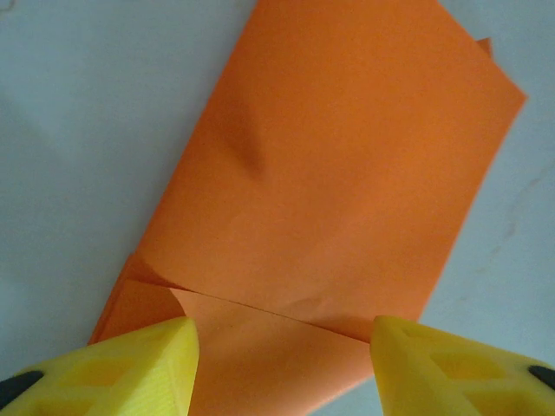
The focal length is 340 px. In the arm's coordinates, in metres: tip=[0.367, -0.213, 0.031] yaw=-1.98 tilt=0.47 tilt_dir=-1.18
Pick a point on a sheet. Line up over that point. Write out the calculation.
Sheet: at (347, 174)
Spot straight below the gripper: (272, 319)
Error right in the picture ≈ 0.024 m
Error up in the picture ≈ 0.042 m
Picture right, in the arm's axes = (cos(yaw), sin(yaw)) = (cos(-1.98), sin(-1.98)) = (-0.398, -0.917)
Picture up, in the arm's axes = (-sin(yaw), cos(yaw)) = (0.917, -0.398)
Move = error right × picture right + error up × picture up = 0.024 × (-0.398, -0.917) + 0.042 × (0.917, -0.398) = (0.029, -0.039) m
Goal = tip + move = (0.367, -0.213) + (0.029, -0.039) = (0.396, -0.252) m
Length of the move = √(0.029² + (-0.039)²) = 0.049 m
Lined up to begin with (within 0.02 m)? 0.049 ≥ 0.02, so no
